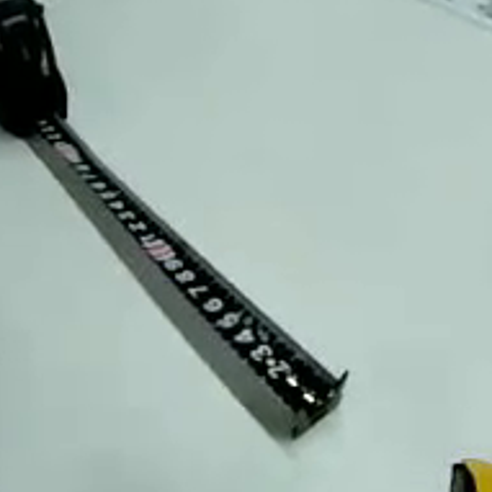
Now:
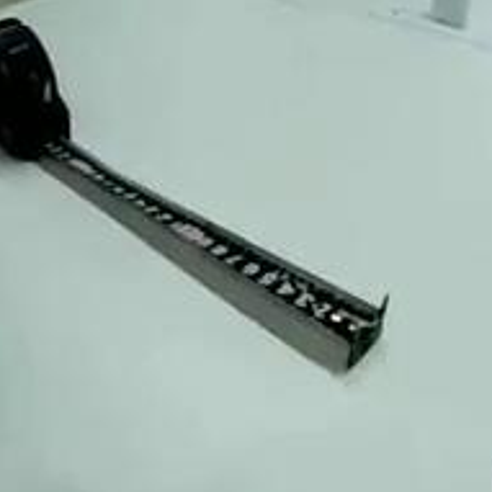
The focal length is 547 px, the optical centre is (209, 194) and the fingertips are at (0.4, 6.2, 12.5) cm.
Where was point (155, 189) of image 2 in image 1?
[136, 190]
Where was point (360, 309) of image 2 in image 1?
[318, 376]
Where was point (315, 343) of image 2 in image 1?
[264, 405]
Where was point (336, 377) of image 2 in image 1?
[281, 445]
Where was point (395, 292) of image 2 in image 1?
[366, 355]
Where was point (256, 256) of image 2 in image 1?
[223, 290]
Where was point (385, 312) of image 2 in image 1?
[342, 386]
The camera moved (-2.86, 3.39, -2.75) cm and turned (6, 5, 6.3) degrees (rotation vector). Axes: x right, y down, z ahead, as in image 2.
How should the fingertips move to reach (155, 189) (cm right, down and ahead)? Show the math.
In image 1: (136, 190)
Lens distortion: small
With the camera's turn undone = (136, 190) rotated by (-6, -5, -6.3) degrees = (89, 259)
Parallax in y = 259 − 189 = 70 px
Pixels from centre = 259 − 194 = 65 px
Depth = (focal length × move down − pixels from centre × move ahead) / parallax = (547 × 3.39 − 65 × (-2.75)) / 70 = (1854.33 − (-178.75)) / 70 = 2033.08 / 70 = 29.0 cm
Right of the camera = (x − centre x) × depth / focal length = (155 − 209) × 29.0 / 547 = -2.9 cm
Down from the camera = (y − centre y) × depth / focal length = (189 − 194) × 29.0 / 547 = -0.3 cm
Offset = (right, down, depth) − fingertips = (-2.9, -0.3, 29.0) − (0.4, 6.2, 12.5) = (-3.3, -6.5, 16.5) cm
Between the fingers? no
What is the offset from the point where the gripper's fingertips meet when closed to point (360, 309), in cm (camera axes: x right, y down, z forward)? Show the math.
In image 1: (318, 376)
Lens distortion: significant, but it mostly cancels in the depth
With the camera's turn undone = (318, 376) rotated by (-6, -5, -6.3) degrees = (295, 428)
Parallax in y = 428 − 309 = 119 px
Pixels from centre = 428 − 194 = 234 px
Depth = (focal length × move down − pixels from centre × move ahead) / parallax = (547 × 3.39 − 234 × (-2.75)) / 119 = (1854.33 − (-643.5)) / 119 = 2497.83 / 119 = 21.0 cm
Right of the camera ≈ 6.0 cm
Down from the camera ≈ 4.6 cm
Offset = (right, down, depth) − fingertips = (6.0, 4.6, 21.0) − (0.4, 6.2, 12.5) = (5.6, -1.6, 8.5) cm
Between the fingers? no
